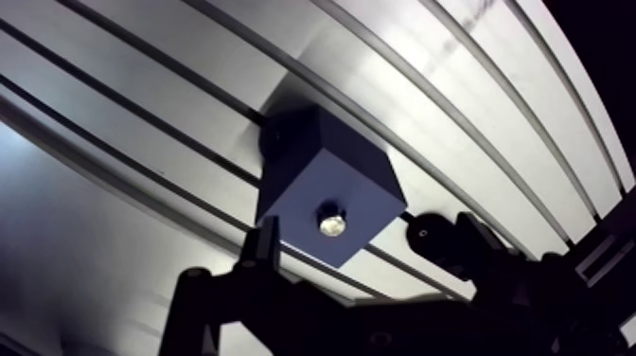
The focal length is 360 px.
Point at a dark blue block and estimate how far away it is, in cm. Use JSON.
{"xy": [326, 167], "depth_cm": 21.8}
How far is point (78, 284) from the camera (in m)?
0.371
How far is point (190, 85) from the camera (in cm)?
25.7
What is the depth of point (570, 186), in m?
0.317
